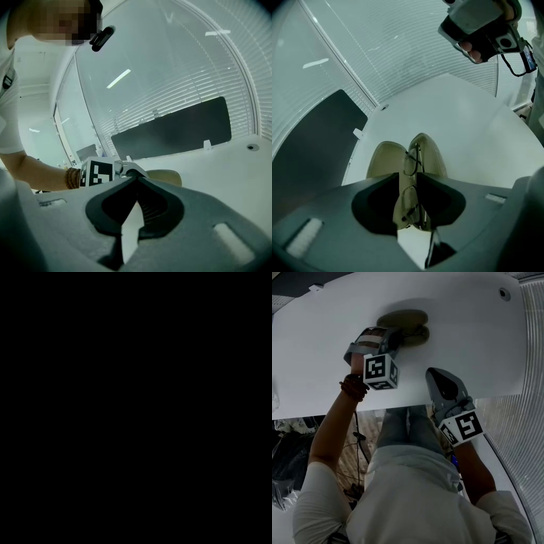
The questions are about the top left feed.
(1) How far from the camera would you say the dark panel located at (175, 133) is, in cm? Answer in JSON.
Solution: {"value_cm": 41.6}
